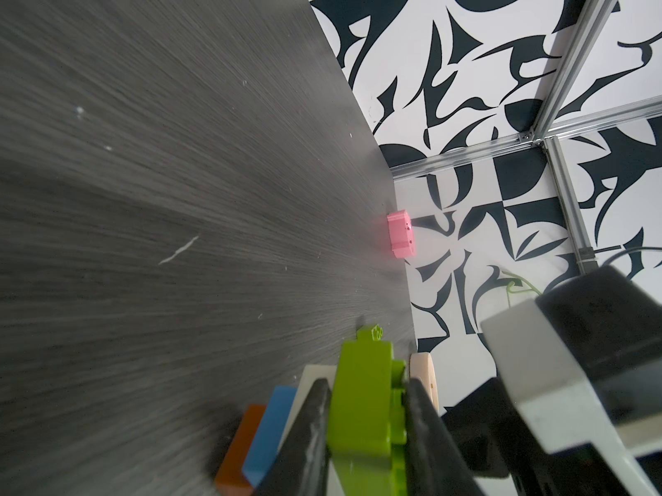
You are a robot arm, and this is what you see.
What is the depth value of the surface at (655,200) (cm)? Number only.
58.0
Can you estimate how far the surface at (178,59) is from the surface at (131,148) (cm)? Number only.
5.9
Checking: how far is the surface at (432,302) from my camera right now (cm)? Number only.
76.0
